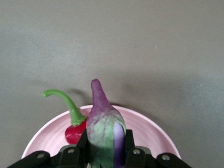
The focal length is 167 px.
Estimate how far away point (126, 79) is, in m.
0.216
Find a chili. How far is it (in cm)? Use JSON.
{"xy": [75, 125], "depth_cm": 19.0}
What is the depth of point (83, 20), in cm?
21.3
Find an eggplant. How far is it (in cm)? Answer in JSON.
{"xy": [104, 123], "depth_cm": 12.3}
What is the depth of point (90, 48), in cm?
21.5
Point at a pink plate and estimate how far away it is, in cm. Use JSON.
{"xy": [147, 127], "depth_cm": 20.2}
